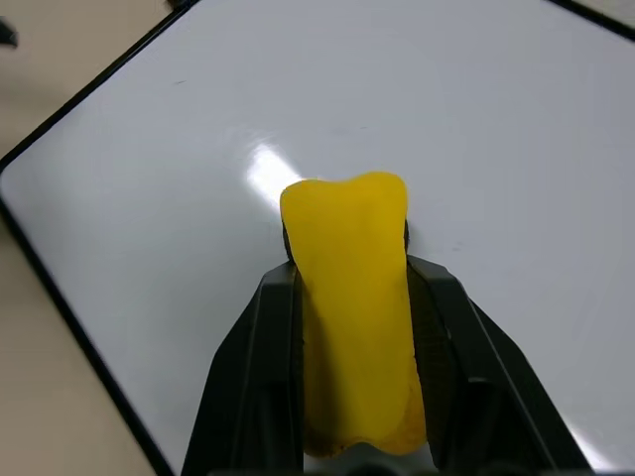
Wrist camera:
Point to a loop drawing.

Not in the image.

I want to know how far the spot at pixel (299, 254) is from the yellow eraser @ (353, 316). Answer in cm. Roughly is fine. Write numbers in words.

Two centimetres.

